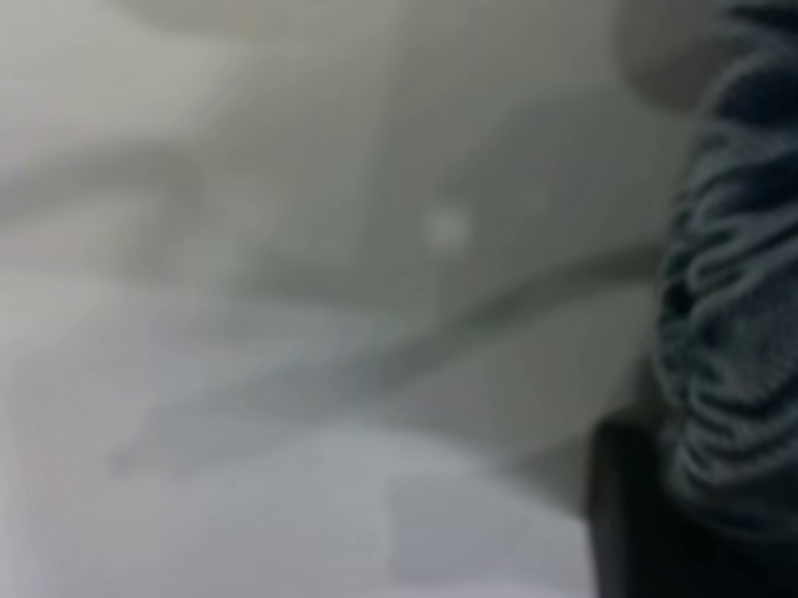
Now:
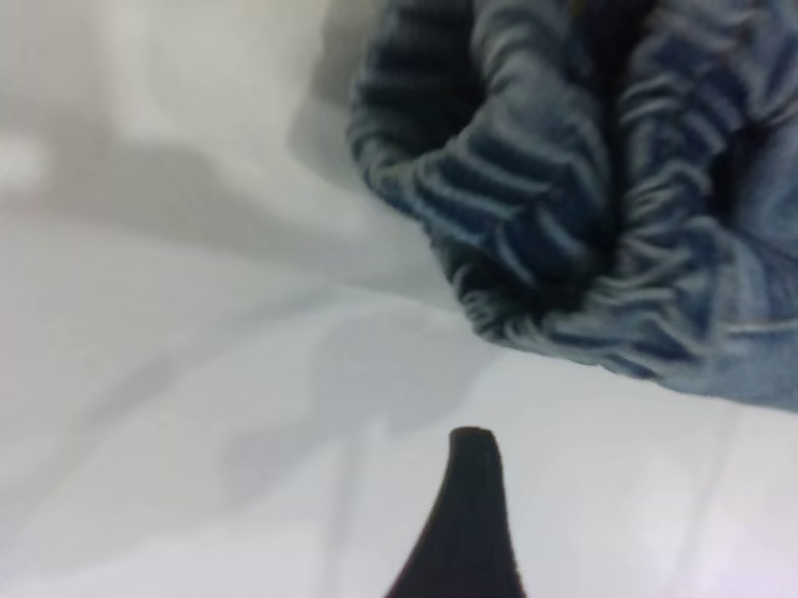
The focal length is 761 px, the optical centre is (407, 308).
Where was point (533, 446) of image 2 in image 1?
out of view
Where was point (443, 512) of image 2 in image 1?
on the gripper
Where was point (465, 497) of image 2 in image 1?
on the gripper
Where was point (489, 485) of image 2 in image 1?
on the gripper
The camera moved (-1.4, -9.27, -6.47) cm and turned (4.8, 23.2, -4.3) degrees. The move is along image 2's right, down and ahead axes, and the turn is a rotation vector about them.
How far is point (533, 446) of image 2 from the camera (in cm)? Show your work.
In image 1: out of view, so can't triangulate
Depth by eye ≈ 16.4 cm
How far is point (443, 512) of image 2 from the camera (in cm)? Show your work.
In image 1: it moves with the camera, so can't triangulate
Depth by eye ≈ 10.0 cm
